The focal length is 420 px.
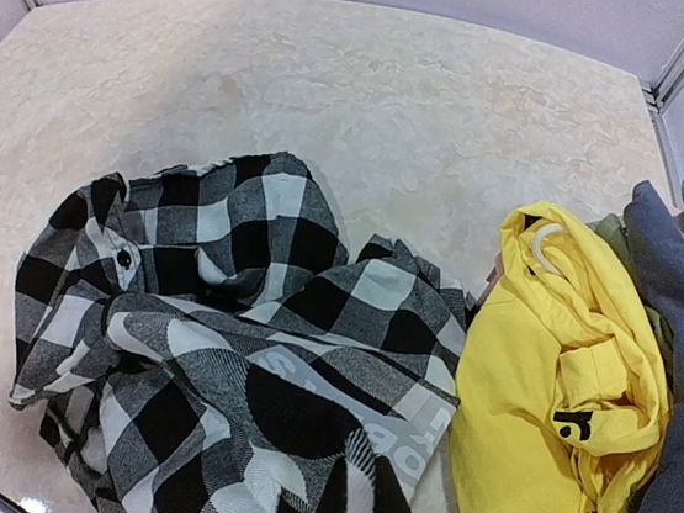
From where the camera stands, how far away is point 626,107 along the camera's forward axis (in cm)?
45.4

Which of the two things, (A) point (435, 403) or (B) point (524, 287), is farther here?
(B) point (524, 287)

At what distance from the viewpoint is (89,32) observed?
0.52m

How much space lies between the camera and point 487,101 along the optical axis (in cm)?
44.3

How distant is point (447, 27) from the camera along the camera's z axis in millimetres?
503

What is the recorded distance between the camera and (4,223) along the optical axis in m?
0.38

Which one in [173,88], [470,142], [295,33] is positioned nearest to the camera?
[470,142]

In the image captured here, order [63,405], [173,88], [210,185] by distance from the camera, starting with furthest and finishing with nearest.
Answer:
1. [173,88]
2. [210,185]
3. [63,405]

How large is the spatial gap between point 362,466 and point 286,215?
10.23 inches

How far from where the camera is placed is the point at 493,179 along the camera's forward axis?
0.40 metres

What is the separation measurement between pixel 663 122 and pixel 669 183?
16.0cm

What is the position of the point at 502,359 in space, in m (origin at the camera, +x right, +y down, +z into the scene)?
(0.093, 0.060, 0.227)

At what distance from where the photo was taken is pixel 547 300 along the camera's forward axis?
223 mm

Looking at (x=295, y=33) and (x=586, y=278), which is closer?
(x=586, y=278)

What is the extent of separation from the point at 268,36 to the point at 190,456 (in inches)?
19.42

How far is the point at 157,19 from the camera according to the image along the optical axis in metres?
0.52

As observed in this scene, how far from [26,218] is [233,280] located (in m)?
0.28

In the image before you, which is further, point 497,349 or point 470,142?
point 470,142

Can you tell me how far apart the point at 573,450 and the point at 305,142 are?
0.35 meters

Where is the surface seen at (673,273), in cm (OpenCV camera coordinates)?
(16.6, 0.8, 16.5)

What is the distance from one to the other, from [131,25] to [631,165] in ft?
2.36

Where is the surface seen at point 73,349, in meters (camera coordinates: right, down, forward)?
(-0.188, 0.064, 0.248)

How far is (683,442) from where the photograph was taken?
0.13m
